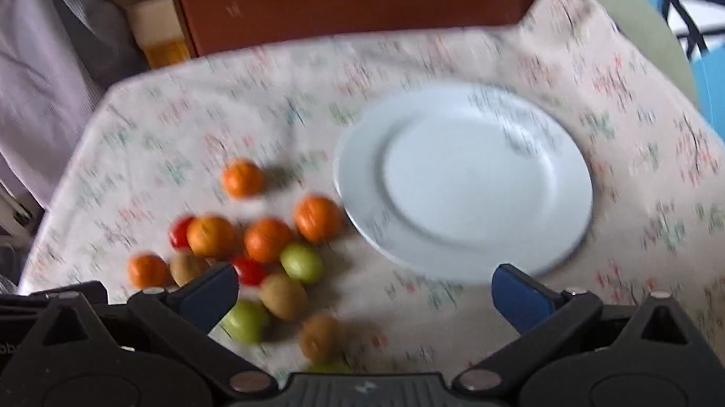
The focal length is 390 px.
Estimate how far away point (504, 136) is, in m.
0.328
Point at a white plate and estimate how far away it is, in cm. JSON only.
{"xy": [458, 180], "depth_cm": 29.9}
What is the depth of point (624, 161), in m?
0.301
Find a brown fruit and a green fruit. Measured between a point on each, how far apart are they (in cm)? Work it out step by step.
Brown fruit: pixel (284, 297), depth ≈ 22.6 cm
Green fruit: pixel (301, 261), depth ≈ 24.4 cm
Difference in the image plane ≈ 2.1 cm
Depth difference = 24.4 - 22.6 = 1.8 cm
Straight-line distance = √(difference in the image plane² + depth difference²) = √(2.1² + 1.8²) = 2.8 cm
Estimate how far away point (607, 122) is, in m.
0.327
